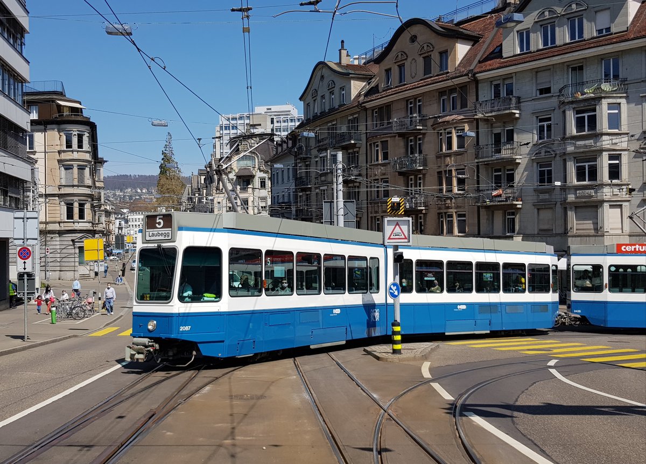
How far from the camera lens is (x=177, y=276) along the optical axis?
1365cm

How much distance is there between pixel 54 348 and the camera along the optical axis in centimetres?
1978

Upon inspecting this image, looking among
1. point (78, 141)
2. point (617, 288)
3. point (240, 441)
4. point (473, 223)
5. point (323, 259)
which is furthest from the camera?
point (78, 141)

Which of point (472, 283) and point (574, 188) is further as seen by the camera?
point (574, 188)

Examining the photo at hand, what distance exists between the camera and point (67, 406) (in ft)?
34.4

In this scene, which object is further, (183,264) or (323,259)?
(323,259)

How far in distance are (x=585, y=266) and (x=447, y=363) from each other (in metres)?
12.7

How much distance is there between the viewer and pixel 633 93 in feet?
117

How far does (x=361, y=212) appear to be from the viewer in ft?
170

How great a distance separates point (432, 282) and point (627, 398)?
352 inches

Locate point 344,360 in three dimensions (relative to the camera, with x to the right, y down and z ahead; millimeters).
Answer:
(520, 3152, 16672)

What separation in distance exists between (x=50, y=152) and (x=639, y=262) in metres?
52.7

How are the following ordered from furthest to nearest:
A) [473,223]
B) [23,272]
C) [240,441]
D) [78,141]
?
[78,141] > [473,223] > [23,272] > [240,441]

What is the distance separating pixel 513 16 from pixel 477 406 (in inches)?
717

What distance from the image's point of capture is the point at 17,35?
34.3 meters

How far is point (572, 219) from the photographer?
1483 inches

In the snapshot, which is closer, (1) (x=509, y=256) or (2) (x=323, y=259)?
(2) (x=323, y=259)

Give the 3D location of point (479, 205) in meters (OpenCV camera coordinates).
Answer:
(9.60, -1.60, 41.88)

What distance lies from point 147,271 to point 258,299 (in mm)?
2466

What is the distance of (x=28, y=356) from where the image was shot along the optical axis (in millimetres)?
17766

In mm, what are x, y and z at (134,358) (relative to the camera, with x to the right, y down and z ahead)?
(-3751, 2527, 13594)

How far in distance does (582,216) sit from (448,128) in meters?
10.4

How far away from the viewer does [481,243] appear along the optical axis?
2289 centimetres
